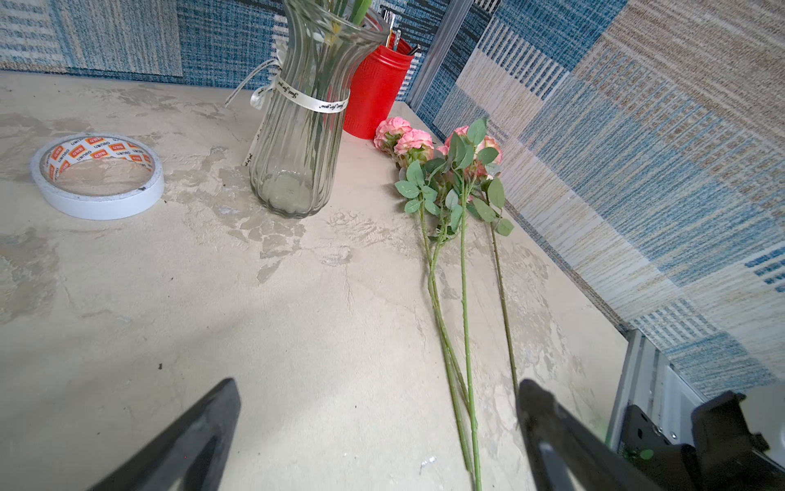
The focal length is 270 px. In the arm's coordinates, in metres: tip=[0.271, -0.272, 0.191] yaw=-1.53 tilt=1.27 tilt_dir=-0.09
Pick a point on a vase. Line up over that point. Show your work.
Vase: pixel (292, 154)
Where the gripper would land: (290, 465)
Gap right in the picture ≈ -0.066 m
Gap up in the picture ≈ 0.232 m
Picture right, in the arm's axes = (cos(yaw), sin(yaw)) = (cos(-1.53), sin(-1.53)) = (0.041, -0.999)
Picture up, in the arm's axes = (-sin(yaw), cos(yaw)) = (0.999, 0.041)
Move = gap right × picture right + gap up × picture up = -0.066 × (0.041, -0.999) + 0.232 × (0.999, 0.041) = (0.229, 0.075) m
Goal = tip + move = (0.271, -0.272) + (0.229, 0.075) = (0.500, -0.197) m
Distance to move = √(0.229² + 0.075²) = 0.241 m
Already lined up (within 0.02 m)? 0.241 ≥ 0.02, so no
